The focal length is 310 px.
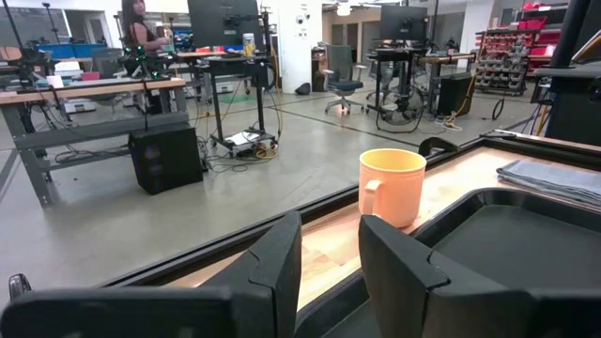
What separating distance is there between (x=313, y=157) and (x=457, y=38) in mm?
3278

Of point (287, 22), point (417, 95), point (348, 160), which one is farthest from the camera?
point (287, 22)

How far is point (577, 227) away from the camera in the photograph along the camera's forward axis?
347 millimetres

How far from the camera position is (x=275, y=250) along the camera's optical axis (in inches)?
2.95

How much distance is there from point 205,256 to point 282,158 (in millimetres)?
2850

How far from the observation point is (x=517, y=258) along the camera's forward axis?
0.31m

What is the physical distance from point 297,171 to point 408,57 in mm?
2078

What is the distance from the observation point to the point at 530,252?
0.32m

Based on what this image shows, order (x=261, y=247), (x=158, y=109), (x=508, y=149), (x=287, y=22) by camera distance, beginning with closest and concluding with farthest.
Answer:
(x=261, y=247) < (x=508, y=149) < (x=158, y=109) < (x=287, y=22)

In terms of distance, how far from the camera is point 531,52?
390.0 cm

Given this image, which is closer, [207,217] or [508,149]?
[508,149]

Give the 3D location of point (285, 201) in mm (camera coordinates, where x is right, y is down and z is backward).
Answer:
(-134, 229, -2367)

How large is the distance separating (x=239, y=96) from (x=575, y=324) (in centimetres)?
547.1

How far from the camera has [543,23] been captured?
3.72 m

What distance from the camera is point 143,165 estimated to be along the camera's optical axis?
2.41 m

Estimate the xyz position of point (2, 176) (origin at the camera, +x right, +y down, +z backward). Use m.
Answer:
(-3.268, 0.045, -3.272)

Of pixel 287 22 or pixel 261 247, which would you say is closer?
pixel 261 247

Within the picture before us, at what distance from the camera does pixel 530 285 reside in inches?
10.86

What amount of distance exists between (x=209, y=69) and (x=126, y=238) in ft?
5.00

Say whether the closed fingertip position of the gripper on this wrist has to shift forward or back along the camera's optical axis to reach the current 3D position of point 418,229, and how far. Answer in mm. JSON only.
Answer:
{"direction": "forward", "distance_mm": 241}

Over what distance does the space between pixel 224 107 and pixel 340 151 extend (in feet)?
7.70

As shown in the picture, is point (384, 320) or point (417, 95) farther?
point (417, 95)

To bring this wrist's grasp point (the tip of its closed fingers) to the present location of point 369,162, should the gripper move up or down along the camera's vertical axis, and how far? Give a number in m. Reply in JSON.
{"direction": "up", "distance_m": 0.031}

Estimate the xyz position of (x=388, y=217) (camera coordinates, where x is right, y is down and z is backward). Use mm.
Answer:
(108, 58, -387)

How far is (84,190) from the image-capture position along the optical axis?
2.89 metres

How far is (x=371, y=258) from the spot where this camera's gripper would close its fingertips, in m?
0.02

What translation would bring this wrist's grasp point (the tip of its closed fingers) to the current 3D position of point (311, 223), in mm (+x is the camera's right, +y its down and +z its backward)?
(1, 52, -305)
